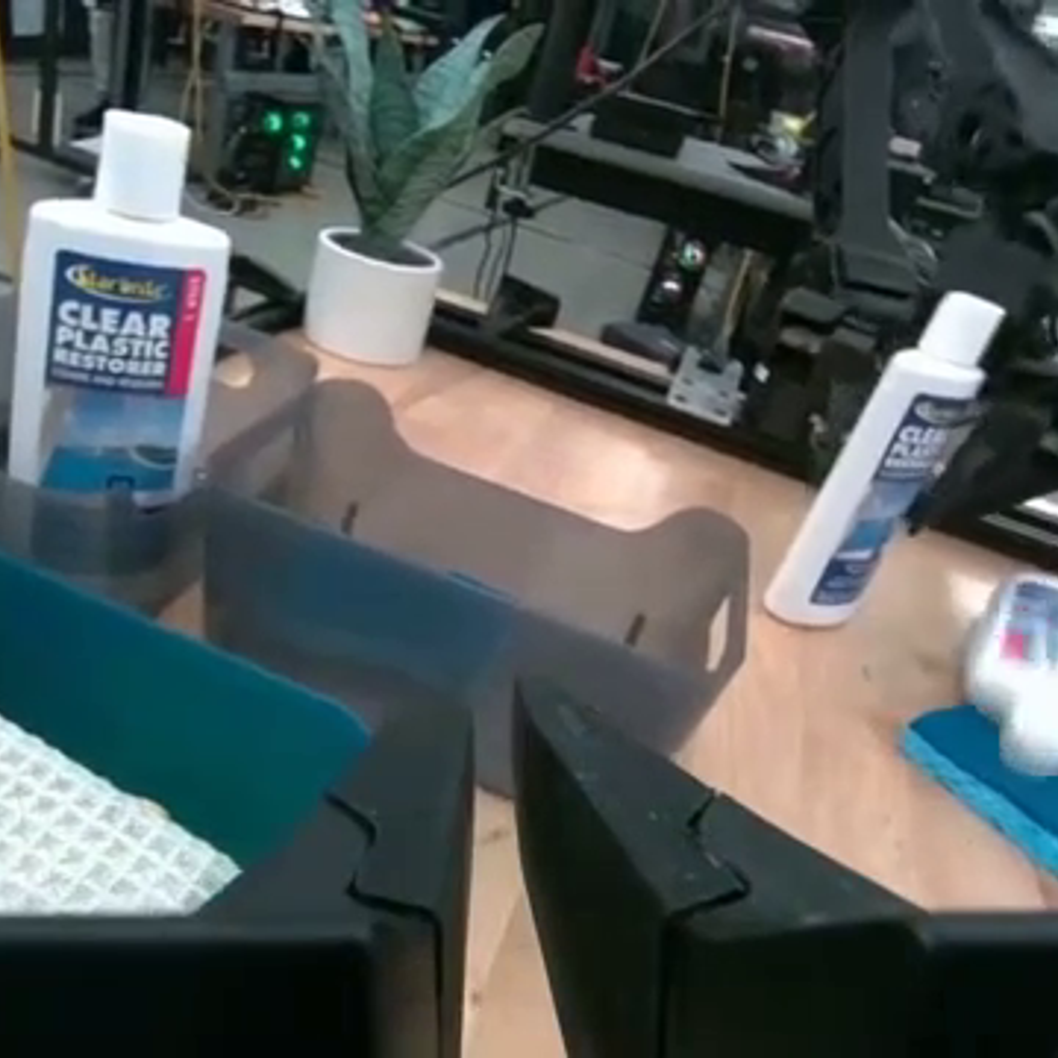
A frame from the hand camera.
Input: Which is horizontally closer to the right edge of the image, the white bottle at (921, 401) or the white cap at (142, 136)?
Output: the white bottle
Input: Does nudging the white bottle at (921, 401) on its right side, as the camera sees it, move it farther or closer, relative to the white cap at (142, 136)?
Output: closer
